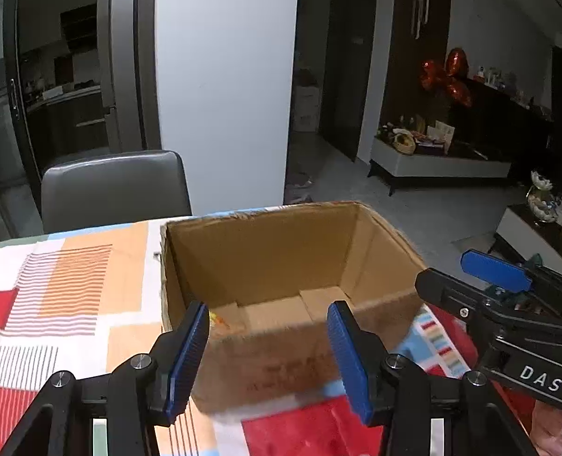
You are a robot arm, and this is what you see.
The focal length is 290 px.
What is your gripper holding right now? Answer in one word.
Nothing
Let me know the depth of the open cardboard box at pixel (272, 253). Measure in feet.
1.1 ft
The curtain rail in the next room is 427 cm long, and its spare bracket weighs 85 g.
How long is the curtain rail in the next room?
The curtain rail in the next room is 427 cm long.
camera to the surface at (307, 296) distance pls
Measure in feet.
1.3 ft
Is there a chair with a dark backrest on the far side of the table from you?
Yes, a chair with a dark backrest is there.
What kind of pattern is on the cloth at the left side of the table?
Coloured stripes and blocks
